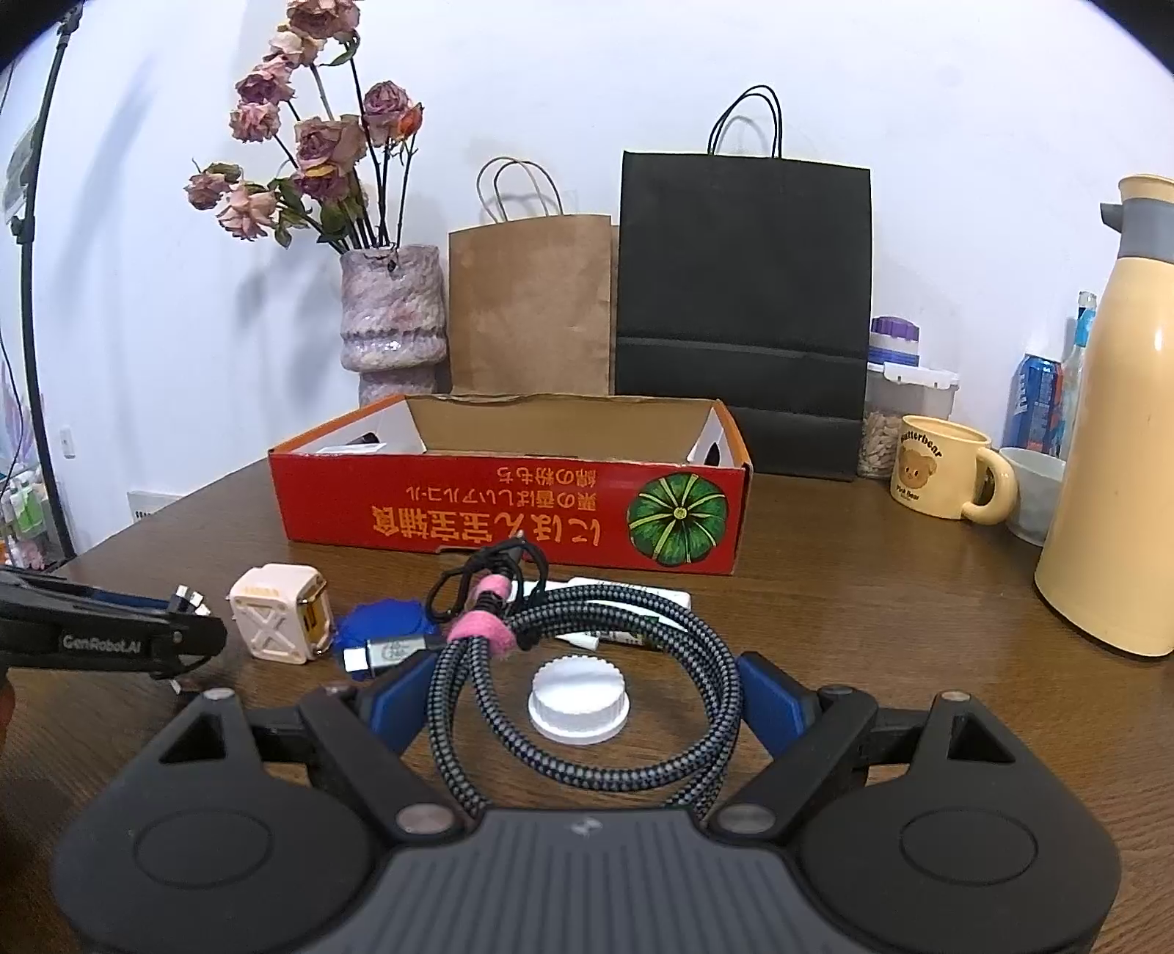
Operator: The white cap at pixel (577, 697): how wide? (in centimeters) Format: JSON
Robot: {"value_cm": 4.0}
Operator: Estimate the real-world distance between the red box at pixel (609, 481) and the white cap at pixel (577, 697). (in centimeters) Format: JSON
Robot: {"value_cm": 14.3}
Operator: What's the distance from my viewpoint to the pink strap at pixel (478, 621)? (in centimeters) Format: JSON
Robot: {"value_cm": 14.5}
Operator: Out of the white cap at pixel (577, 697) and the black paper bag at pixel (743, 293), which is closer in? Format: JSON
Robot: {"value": "white cap"}
